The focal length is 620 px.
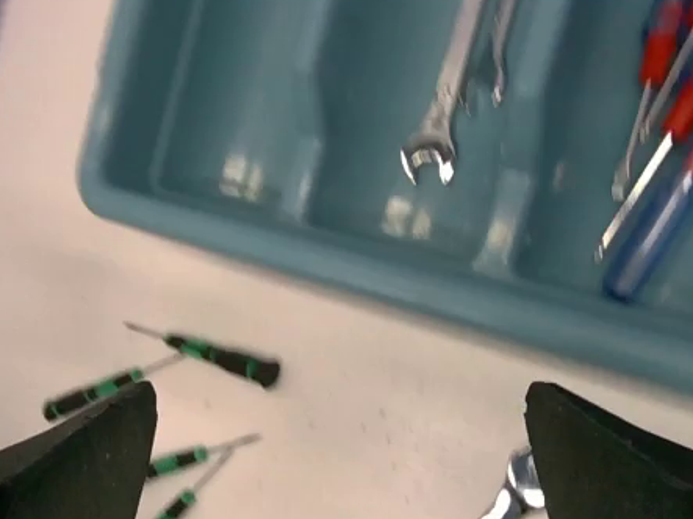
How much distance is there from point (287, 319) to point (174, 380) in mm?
107

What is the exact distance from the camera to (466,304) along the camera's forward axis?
258 mm

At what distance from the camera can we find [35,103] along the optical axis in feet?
1.854

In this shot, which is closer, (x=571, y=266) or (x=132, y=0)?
(x=571, y=266)

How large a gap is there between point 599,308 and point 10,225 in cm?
51.4

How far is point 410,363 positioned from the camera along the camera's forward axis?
14.29 inches

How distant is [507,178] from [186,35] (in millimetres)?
237

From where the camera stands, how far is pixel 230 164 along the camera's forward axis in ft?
1.421

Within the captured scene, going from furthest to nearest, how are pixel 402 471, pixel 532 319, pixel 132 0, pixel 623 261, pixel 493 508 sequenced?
pixel 132 0 → pixel 402 471 → pixel 493 508 → pixel 623 261 → pixel 532 319

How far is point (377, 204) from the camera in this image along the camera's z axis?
37.6 cm

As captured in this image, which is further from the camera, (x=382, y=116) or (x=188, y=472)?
(x=188, y=472)

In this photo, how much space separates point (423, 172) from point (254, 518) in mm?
250

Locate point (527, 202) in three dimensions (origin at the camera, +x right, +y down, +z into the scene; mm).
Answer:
(86, -27, 294)

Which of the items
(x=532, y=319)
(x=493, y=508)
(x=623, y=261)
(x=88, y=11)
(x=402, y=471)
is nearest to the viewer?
(x=532, y=319)

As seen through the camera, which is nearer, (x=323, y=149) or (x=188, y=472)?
(x=323, y=149)

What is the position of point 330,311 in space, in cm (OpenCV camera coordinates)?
(-1.0, 3.4, 39.3)

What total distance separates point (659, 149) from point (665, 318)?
0.085 m

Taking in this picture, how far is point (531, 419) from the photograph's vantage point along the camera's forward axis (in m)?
0.144

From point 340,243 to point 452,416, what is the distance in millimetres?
121

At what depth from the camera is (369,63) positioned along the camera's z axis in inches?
14.48

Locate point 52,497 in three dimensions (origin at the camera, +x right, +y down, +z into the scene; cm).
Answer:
(-4.7, 3.8, 9.4)

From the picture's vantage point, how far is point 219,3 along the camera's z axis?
0.422m

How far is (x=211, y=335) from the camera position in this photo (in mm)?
435
